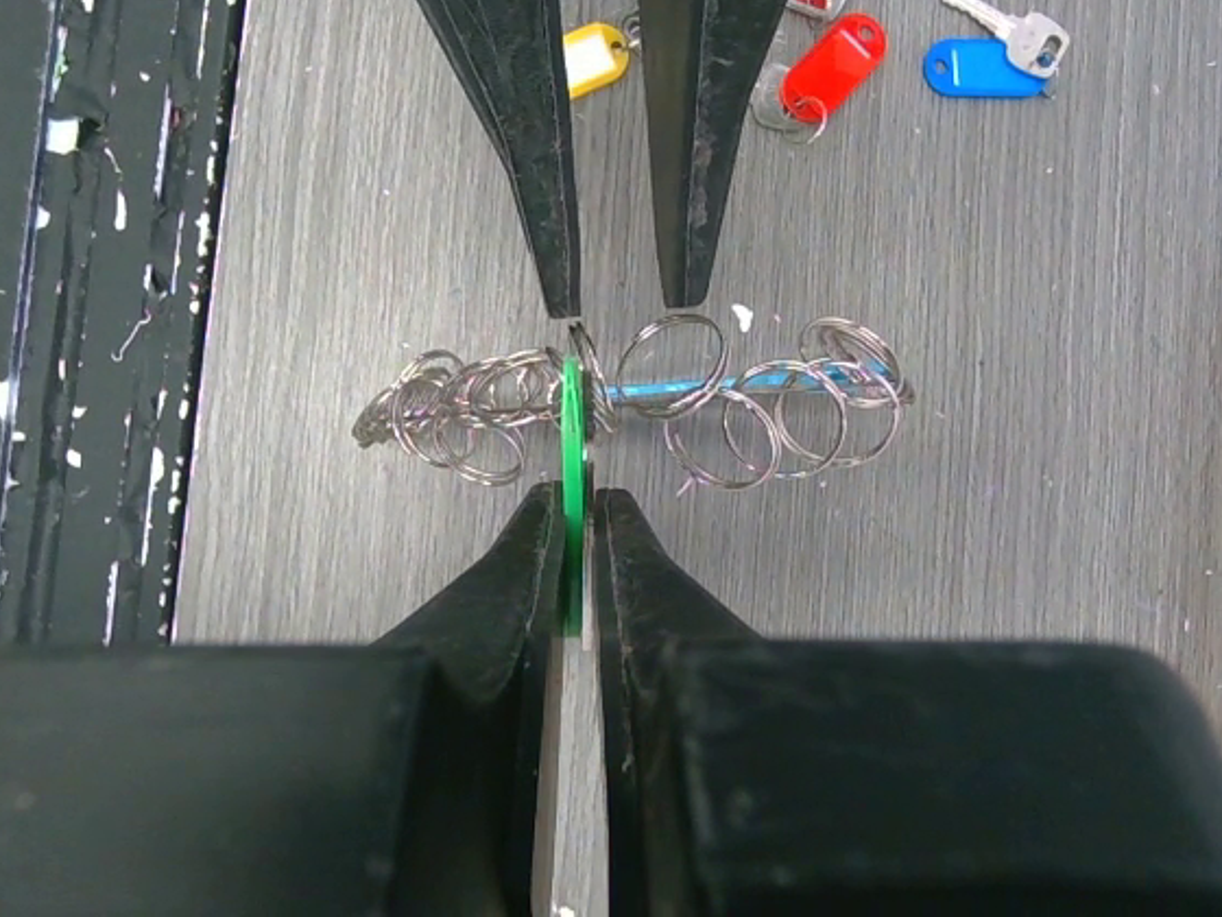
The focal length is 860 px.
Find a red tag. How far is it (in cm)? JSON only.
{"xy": [819, 81], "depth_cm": 31.4}
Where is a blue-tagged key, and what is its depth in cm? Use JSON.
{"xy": [961, 66], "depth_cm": 31.8}
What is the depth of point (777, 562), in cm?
31.2
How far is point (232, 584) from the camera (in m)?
0.301
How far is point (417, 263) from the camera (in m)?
0.308
